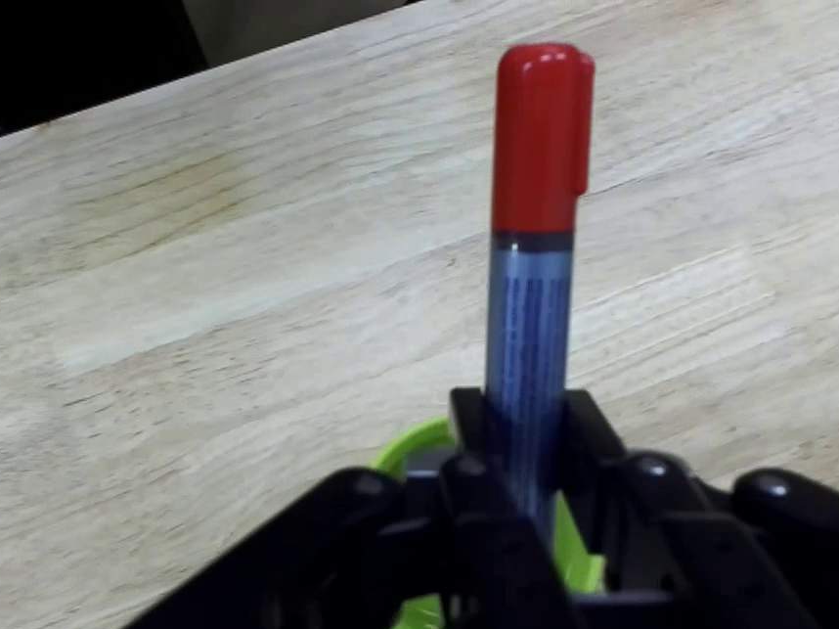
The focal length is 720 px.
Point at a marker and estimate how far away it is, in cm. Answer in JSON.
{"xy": [536, 225], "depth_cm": 14.8}
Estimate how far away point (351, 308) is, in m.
0.355
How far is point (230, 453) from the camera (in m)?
0.339
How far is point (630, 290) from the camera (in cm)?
35.8
